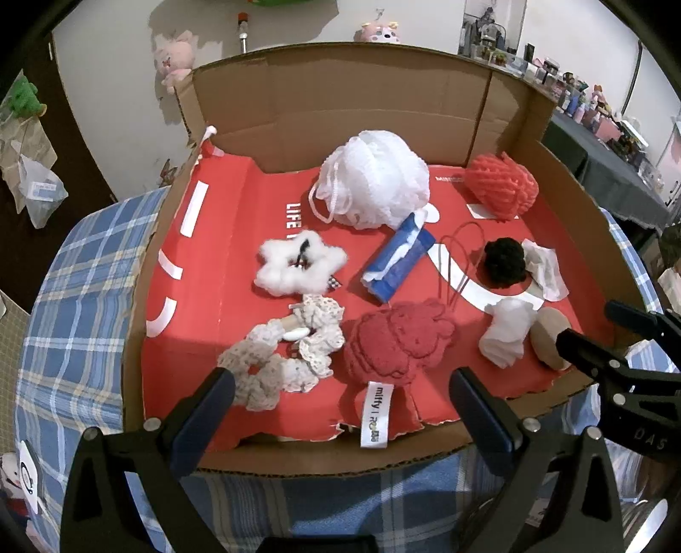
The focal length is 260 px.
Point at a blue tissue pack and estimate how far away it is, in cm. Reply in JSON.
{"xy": [398, 259], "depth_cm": 17.1}
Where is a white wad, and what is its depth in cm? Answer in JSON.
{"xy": [508, 337], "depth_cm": 14.3}
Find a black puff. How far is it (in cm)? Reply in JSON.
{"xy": [507, 257], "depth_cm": 17.0}
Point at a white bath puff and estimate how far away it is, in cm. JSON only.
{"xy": [374, 182], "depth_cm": 16.7}
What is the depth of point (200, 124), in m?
0.174
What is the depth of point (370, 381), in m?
0.130
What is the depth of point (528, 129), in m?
0.200
